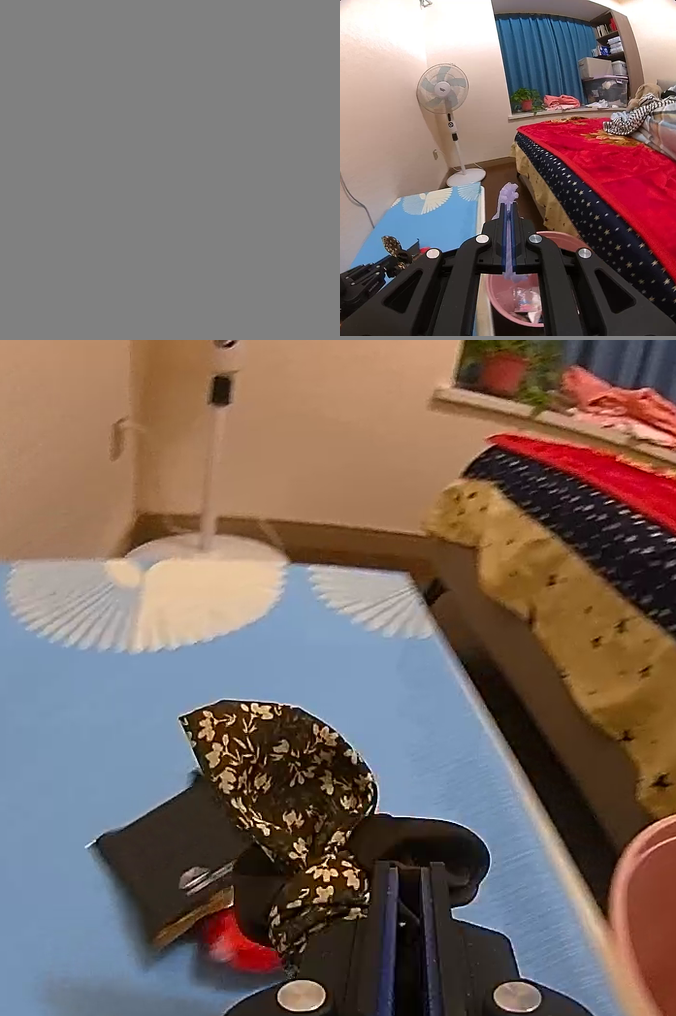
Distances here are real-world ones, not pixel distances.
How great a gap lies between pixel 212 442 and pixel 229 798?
123.9 cm

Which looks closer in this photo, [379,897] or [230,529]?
[379,897]

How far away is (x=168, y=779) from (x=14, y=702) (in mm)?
133

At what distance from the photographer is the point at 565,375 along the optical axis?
1.811 metres

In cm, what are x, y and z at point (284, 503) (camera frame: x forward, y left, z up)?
(152.9, 14.7, 46.0)

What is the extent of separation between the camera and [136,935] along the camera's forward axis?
0.750ft

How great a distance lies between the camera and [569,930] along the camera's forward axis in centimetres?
24.1

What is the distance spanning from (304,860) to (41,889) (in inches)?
6.94

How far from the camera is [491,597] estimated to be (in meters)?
0.947

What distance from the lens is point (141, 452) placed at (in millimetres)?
1380

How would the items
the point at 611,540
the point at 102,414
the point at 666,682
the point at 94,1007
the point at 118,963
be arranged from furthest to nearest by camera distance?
the point at 102,414 > the point at 611,540 > the point at 666,682 > the point at 118,963 > the point at 94,1007

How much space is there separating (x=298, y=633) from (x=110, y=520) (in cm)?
91.7

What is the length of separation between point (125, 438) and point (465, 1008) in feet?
4.471

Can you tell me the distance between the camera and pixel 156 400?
1324mm

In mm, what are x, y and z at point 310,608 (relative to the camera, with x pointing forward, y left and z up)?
(514, 24, 59)

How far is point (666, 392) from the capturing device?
200.9cm

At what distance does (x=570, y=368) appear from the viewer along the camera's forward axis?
1.849 meters

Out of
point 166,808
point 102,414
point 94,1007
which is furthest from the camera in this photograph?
point 102,414

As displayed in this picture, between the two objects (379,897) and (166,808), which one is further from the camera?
(166,808)

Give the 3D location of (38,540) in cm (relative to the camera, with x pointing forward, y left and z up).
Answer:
(75.4, 42.5, 19.9)

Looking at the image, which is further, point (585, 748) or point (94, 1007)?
point (585, 748)

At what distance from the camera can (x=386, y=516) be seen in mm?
1597

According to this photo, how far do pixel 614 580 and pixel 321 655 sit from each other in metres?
0.380
